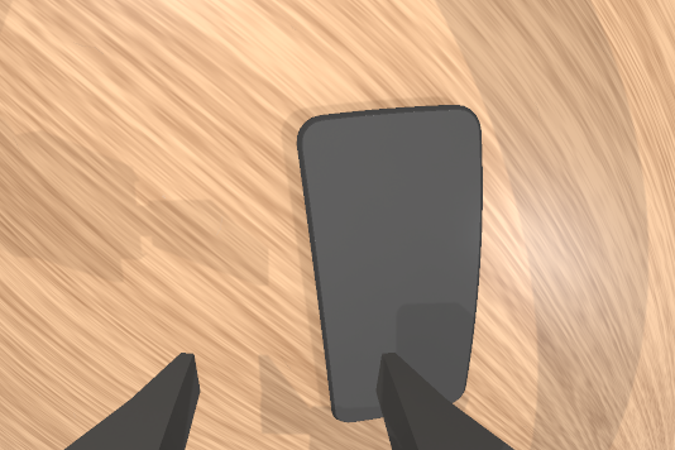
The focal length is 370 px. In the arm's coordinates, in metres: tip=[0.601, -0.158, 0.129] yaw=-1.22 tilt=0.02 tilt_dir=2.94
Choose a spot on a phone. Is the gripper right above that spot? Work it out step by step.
Phone: pixel (393, 244)
Spot straight below the gripper: (289, 303)
Gap right in the image: about 0.041 m
Gap up in the image: about 0.031 m
Image right, in the arm's axes = (cos(yaw), sin(yaw)) = (cos(-1.22), sin(-1.22)) = (0.344, -0.939)
Image up, in the arm's axes = (-sin(yaw), cos(yaw)) = (0.939, 0.344)
Move = gap right * image right + gap up * image up = 0.041 * (0.344, -0.939) + 0.031 * (0.939, 0.344) = (0.043, -0.028) m
Goal = tip + move = (0.601, -0.158) + (0.043, -0.028) = (0.644, -0.186) m
Length of the move = sqrt(0.043^2 + (-0.028)^2) = 0.051 m
Lined up (within 0.02 m)? 0.051 >= 0.02, so no
